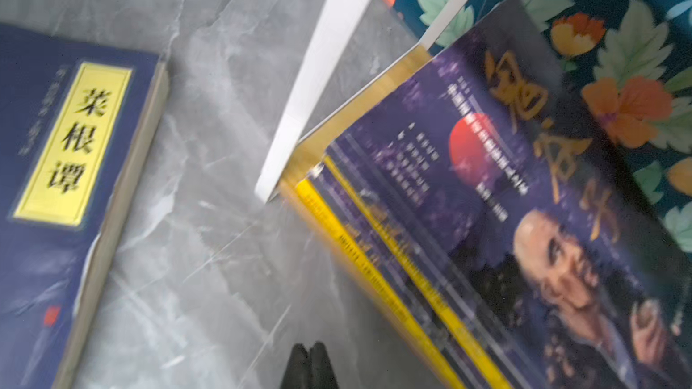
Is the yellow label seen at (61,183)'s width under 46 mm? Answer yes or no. yes
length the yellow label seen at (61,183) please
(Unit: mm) 92 mm
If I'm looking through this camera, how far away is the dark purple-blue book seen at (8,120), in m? 0.165 m
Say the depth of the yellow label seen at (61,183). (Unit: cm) 16.1 cm
